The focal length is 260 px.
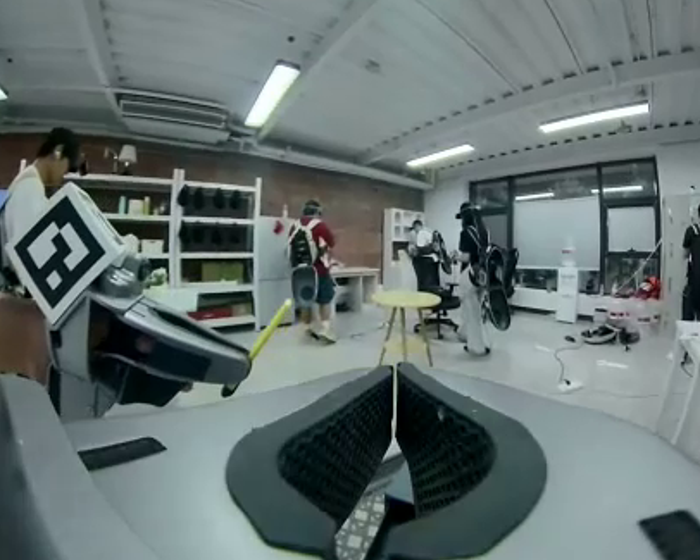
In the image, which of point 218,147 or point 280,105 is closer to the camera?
point 280,105

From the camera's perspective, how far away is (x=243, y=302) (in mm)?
3531

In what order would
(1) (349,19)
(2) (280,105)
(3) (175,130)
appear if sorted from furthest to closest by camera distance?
(3) (175,130) > (2) (280,105) > (1) (349,19)

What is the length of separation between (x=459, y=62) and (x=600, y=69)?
1.426 meters

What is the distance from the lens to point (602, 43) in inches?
38.28

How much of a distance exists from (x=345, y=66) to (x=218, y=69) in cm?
132.2

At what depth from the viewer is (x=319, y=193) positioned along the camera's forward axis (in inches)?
170.56

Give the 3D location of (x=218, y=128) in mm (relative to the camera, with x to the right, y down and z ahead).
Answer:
(-1756, -1863, 2877)

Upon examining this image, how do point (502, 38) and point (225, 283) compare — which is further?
point (225, 283)

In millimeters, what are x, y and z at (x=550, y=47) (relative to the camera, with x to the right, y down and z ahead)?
(1653, -1943, 1258)

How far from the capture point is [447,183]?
16.796 ft

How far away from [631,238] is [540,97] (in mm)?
2620

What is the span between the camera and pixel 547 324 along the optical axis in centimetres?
311.5

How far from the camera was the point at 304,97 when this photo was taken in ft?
8.542

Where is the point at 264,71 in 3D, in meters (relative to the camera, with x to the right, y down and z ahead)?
(-0.942, -2.047, 2.111)

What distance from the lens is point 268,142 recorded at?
141.92 inches

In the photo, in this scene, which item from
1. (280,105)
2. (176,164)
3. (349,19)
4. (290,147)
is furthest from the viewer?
(290,147)

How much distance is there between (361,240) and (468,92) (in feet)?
10.382

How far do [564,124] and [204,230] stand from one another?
4323 mm

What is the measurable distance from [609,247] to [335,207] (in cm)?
459.9

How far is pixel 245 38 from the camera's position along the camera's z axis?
1.641 metres

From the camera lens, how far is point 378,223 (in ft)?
16.505

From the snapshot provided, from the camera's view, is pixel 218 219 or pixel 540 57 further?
pixel 218 219
